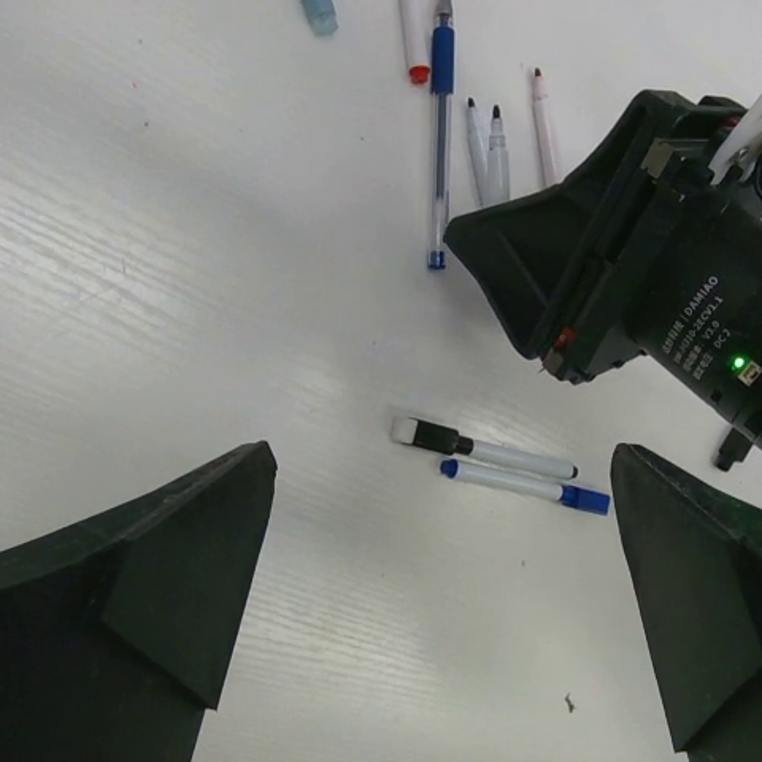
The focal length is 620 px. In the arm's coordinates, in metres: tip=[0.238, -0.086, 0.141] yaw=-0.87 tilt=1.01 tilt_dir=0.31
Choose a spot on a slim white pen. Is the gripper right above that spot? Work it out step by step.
Slim white pen: pixel (542, 99)
Spot straight below the gripper: (291, 431)
Gap right in the picture ≈ 0.128 m
Gap up in the picture ≈ 0.169 m
Picture right, in the arm's axes = (cos(yaw), sin(yaw)) = (cos(-0.87), sin(-0.87)) = (0.645, -0.764)
Picture up, in the arm's axes = (-sin(yaw), cos(yaw)) = (0.764, 0.645)
Move = gap right · picture right + gap up · picture up = 0.128 · (0.645, -0.764) + 0.169 · (0.764, 0.645) = (0.212, 0.011) m
Target = tip + move = (0.238, -0.086) + (0.212, 0.011) = (0.450, -0.075) m
Length of the move = √(0.212² + 0.011²) = 0.212 m
Lined up (within 0.02 m)? 0.212 ≥ 0.02, so no
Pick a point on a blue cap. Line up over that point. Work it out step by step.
Blue cap: pixel (580, 499)
Spot straight below the gripper: (291, 431)
Gap right in the picture ≈ 0.153 m
Gap up in the picture ≈ -0.042 m
Picture right, in the arm's axes = (cos(yaw), sin(yaw)) = (cos(-0.87), sin(-0.87)) = (0.645, -0.764)
Picture up, in the arm's axes = (-sin(yaw), cos(yaw)) = (0.764, 0.645)
Move = gap right · picture right + gap up · picture up = 0.153 · (0.645, -0.764) + (-0.042) · (0.764, 0.645) = (0.067, -0.144) m
Target = tip + move = (0.238, -0.086) + (0.067, -0.144) = (0.305, -0.230) m
Length of the move = √(0.067² + (-0.144)²) = 0.159 m
Lined up already (within 0.02 m)? 0.159 ≥ 0.02, so no
